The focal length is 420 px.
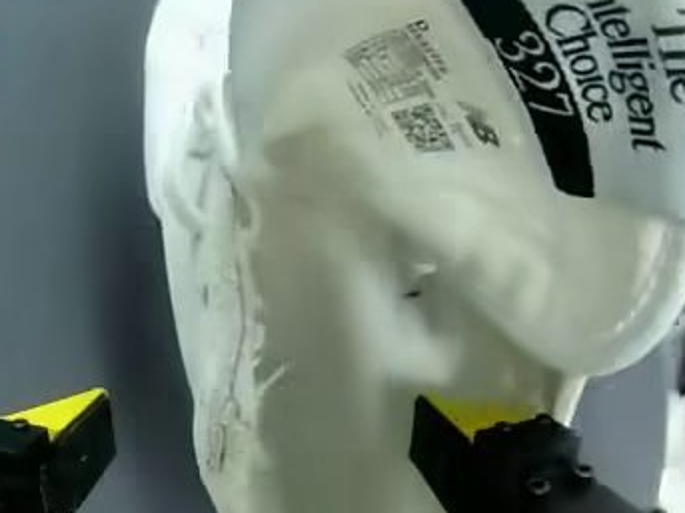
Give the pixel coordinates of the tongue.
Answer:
[502,52]

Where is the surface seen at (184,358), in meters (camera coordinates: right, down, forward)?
(-0.060, 0.040, 0.153)

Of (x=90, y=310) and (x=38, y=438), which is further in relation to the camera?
(x=90, y=310)

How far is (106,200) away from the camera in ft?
0.52

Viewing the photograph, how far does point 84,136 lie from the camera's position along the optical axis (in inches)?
6.29

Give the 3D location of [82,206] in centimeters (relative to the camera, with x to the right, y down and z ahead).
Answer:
(-11.0, -2.1, 15.5)

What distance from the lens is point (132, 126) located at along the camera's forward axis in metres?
0.17

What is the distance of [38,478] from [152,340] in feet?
0.33

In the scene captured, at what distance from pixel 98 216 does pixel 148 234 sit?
25 mm

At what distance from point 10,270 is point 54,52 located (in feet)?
0.38

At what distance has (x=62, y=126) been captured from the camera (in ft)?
0.52

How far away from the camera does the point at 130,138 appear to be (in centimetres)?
16.4

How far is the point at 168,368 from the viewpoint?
0.505 ft

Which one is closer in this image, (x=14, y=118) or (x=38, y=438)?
(x=38, y=438)

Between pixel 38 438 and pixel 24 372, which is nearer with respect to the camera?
pixel 38 438

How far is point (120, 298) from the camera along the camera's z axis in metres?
0.15

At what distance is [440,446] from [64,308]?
15.1cm

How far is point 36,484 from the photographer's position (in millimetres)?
56
